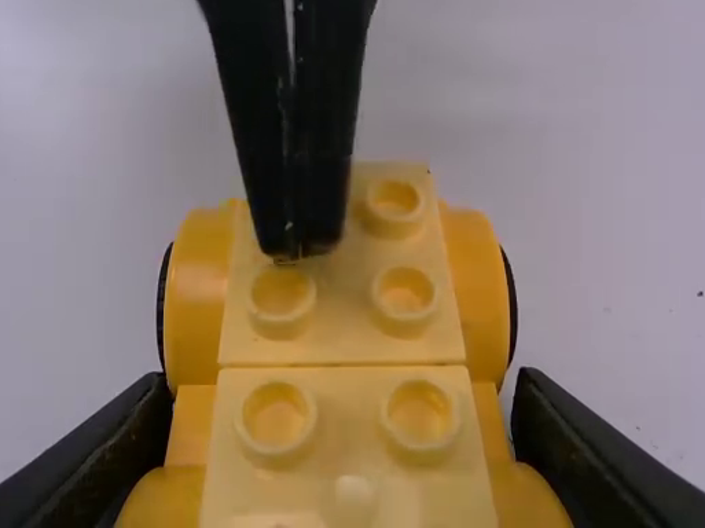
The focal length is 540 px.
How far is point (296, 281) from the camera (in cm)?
7.9
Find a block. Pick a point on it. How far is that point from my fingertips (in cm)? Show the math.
Where the fingertips would meet: pixel (344, 402), depth: about 9.5 cm
Block: pixel (371, 301), depth: about 7.6 cm
Forward = object depth - fingertip depth = 7.6 - 9.5 = -1.9 cm
Right of the fingertips: about 0.4 cm
Down from the fingertips: about -2.1 cm
Distance = sqrt(forward^2 + right^2 + down^2) = sqrt((-1.9)^2 + 0.4^2 + (-2.1)^2) = 2.9 cm
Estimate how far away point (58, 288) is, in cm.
12.2
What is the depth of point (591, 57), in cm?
19.3
